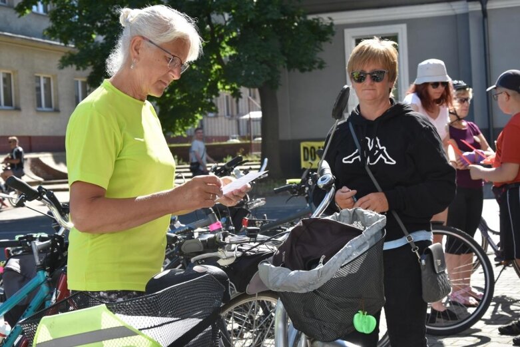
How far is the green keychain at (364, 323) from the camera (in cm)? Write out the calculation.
Edges: (364, 310), (364, 333)
Real span ≈ 7.0 cm
Span in pixels = 333 - 310 = 23 px
Focal length ≈ 800 px
Depth = focal length * real span / span in pixels = 800 * 7.0 / 23 = 243.5 cm
